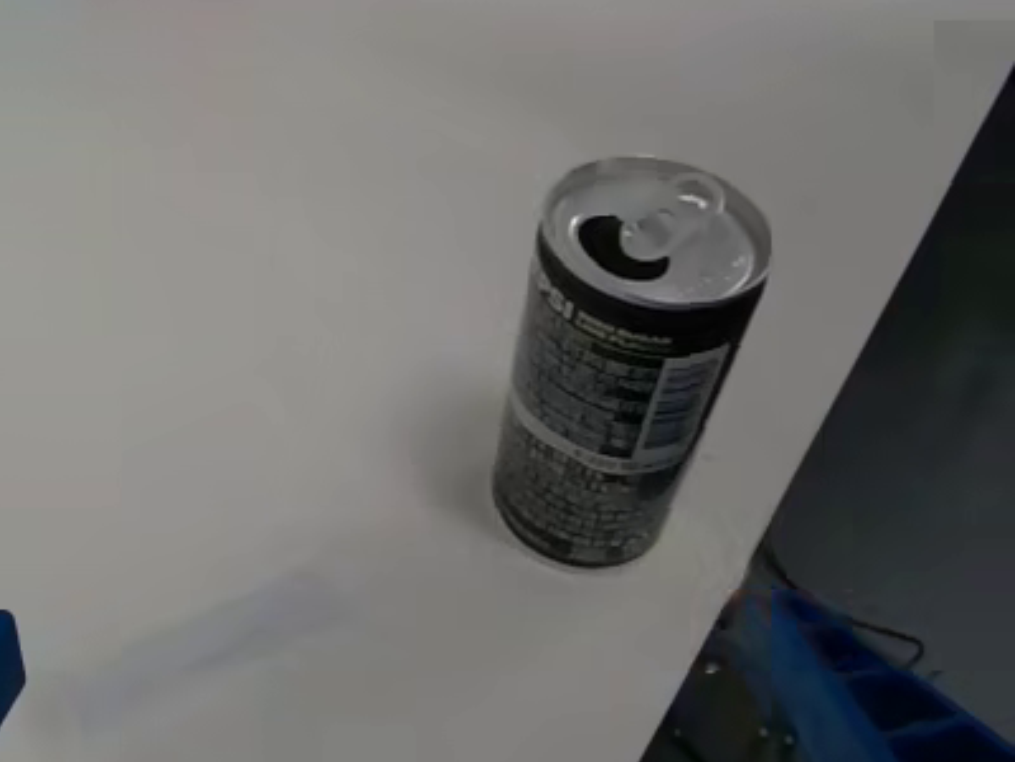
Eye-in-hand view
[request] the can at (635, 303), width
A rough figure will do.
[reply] 5 cm
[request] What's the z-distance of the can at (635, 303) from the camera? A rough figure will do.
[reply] 21 cm
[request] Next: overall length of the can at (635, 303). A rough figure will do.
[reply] 11 cm
